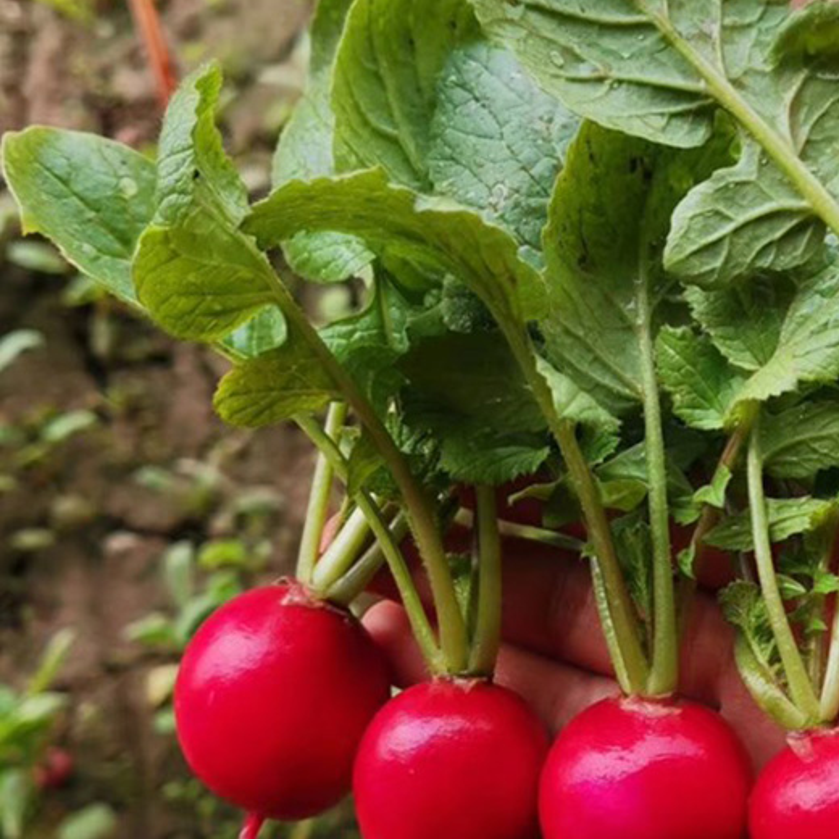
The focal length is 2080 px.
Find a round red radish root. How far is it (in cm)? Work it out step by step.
Pixel: (278, 701)
Edge pixels: (257, 815), (299, 584)
Span in pixels = √((299 − 257)² + (815 − 584)²) = 235 px
True span ≈ 3.4 cm
Depth = focal length × true span / span in pixels = 2080 × 3.4 / 235 = 30.1 cm
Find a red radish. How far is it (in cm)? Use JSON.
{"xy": [442, 810], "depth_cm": 29.4}
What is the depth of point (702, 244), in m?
0.29
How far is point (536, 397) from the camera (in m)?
0.30
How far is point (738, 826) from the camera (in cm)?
29.3
